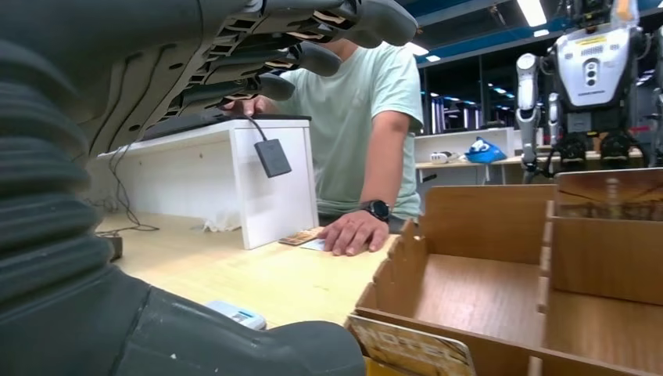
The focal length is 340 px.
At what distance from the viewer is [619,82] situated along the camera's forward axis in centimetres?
172.7

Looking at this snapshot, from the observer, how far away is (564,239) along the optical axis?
224 mm

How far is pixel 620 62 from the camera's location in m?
1.717

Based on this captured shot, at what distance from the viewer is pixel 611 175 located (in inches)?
7.77

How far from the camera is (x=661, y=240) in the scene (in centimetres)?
19.8

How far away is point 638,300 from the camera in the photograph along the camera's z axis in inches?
8.25

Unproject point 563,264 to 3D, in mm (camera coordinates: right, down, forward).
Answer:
(157, 49, 228)

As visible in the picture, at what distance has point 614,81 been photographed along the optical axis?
1.730 metres

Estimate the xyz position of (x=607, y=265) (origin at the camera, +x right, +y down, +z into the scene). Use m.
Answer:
(0.177, 0.047, 0.214)

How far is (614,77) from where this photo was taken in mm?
1732

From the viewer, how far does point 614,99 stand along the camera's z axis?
5.750 feet
